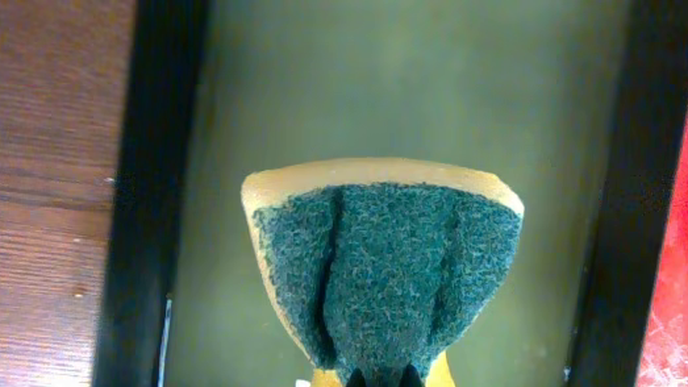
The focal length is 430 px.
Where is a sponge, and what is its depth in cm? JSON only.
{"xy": [386, 232], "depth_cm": 8.4}
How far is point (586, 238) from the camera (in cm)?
18.3
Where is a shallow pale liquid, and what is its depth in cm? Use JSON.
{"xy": [468, 83], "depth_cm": 18.1}
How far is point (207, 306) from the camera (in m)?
0.185
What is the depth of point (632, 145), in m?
0.167
